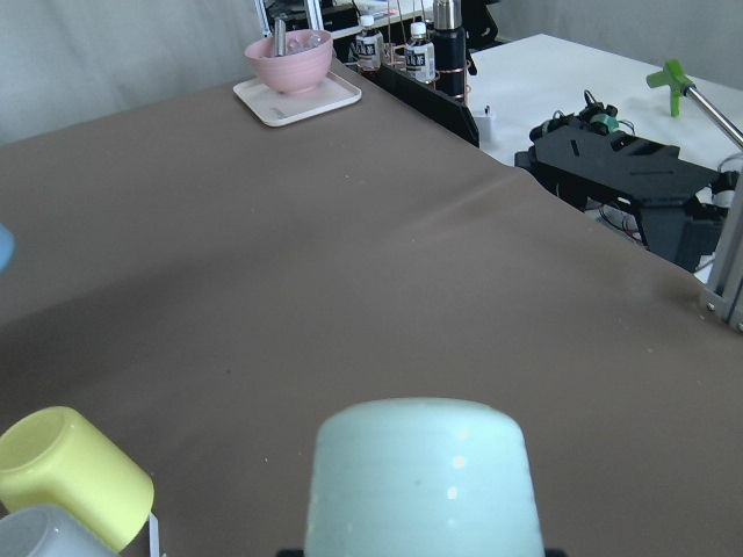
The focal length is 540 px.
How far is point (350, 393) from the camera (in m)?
0.520
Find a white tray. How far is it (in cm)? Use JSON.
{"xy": [276, 109], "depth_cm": 113.8}
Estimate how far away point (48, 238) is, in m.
0.849
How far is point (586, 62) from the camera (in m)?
1.397
